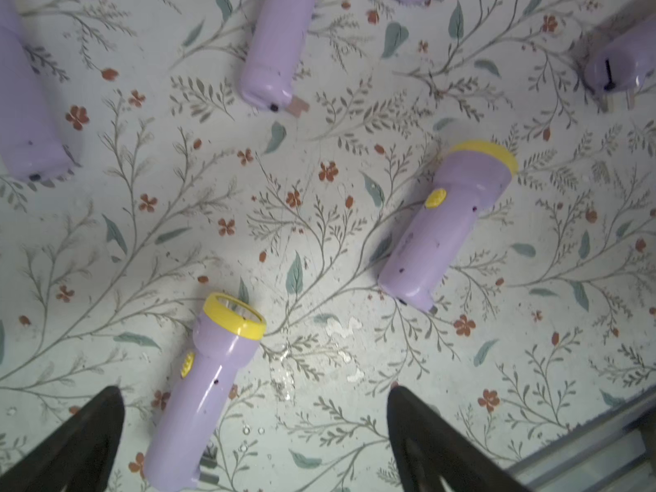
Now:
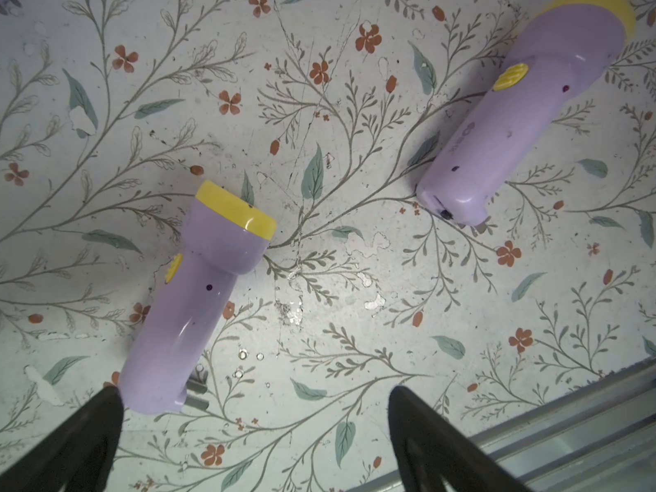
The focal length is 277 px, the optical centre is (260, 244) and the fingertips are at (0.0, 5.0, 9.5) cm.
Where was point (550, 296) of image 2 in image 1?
[508, 359]
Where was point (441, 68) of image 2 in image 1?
[387, 187]
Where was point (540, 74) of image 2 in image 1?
[455, 199]
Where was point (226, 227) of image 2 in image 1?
[227, 336]
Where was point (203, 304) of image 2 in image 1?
[211, 396]
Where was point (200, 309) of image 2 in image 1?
[209, 400]
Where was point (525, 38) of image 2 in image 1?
[444, 168]
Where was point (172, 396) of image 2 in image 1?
[188, 474]
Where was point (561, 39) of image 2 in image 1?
[466, 173]
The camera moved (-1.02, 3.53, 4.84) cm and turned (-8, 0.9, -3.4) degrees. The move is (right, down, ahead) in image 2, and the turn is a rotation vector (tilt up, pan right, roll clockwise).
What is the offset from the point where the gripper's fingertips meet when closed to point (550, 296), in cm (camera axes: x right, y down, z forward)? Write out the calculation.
Same point in image 1: (508, 359)
Lens distortion: small
Without the rotation = (508, 359) rotated by (8, -0.9, 3.4) degrees = (483, 328)
Disparity in x = 483 - 550 = -67 px
Pixels from centre = 483 - 260 = 223 px
Depth = (focal length · move right - pixels from centre · move ahead) / disparity = (277 · (-1.02) - 223 · 4.84) / (-67) = (-282.54 - 1079.32) / (-67) = -1361.86 / (-67) = 20.3 cm
Right of the camera ≈ 21.4 cm
Down from the camera ≈ 3.6 cm
Offset = (right, down, depth) - fingertips = (21.4, 3.6, 20.3) - (0.0, 5.0, 9.5) = (21.4, -1.4, 10.8) cm
If I closed now, would that point be between the fingertips? no
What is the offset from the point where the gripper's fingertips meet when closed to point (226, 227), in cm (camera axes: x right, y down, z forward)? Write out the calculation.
Same point in image 1: (227, 336)
Lens distortion: small, but non-square pixels can throw off triangulation
Depth by eye ≈ 13.5 cm
Right of the camera = (x - centre x) · depth / focal length = (226 - 260) · 13.5 / 277 = -1.7 cm
Down from the camera = (y - centre y) · depth / focal length = (227 - 244) · 13.5 / 277 = -0.8 cm
Offset = (right, down, depth) - fingertips = (-1.7, -0.8, 13.5) - (0.0, 5.0, 9.5) = (-1.7, -5.8, 4.0) cm
If I closed now, would that point be between the fingertips? no
